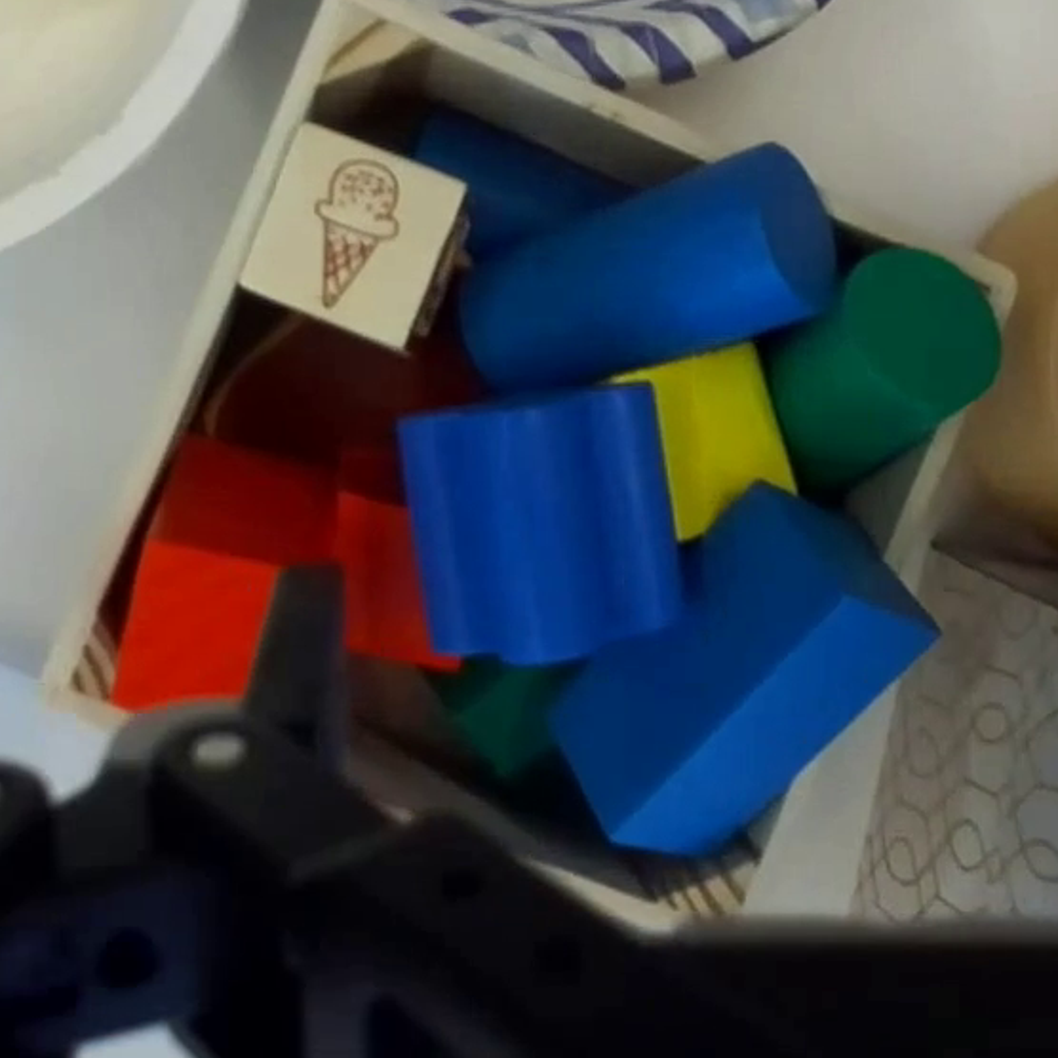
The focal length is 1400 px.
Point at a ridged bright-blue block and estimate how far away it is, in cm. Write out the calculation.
Location: (539, 486)
Endpoints: (522, 400), (564, 661)
Span in pixels = √((564 − 522)² + (661 − 400)²) = 264 px
True span ≈ 4.4 cm
Distance = focal length × true span ÷ span in pixels = 1400 × 4.4 ÷ 264 = 23.3 cm
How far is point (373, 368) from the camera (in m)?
0.269
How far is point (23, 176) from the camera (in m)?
0.240
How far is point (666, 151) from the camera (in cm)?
25.0
